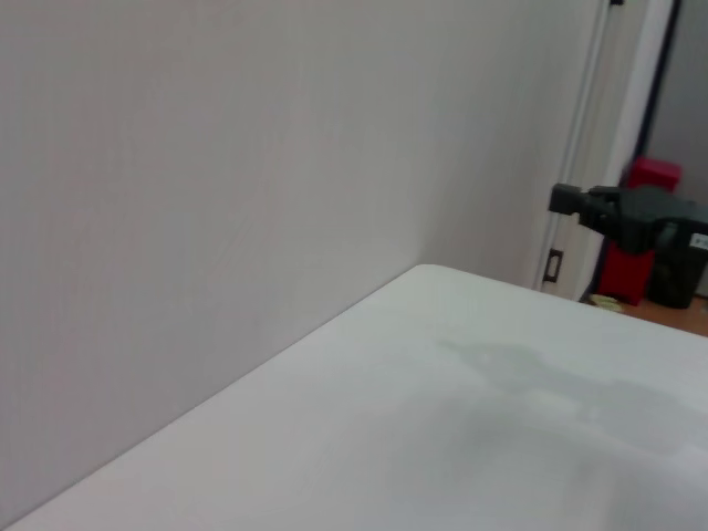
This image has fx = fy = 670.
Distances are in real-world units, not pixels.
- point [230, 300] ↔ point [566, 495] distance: 25.4 centimeters
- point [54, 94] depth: 30.4 centimeters
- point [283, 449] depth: 43.4 centimeters
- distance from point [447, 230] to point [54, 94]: 61.5 centimeters
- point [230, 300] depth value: 47.2 centimeters
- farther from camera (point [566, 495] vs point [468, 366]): Point [468, 366]
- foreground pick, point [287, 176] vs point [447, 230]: Point [287, 176]
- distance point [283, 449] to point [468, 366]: 20.1 centimeters
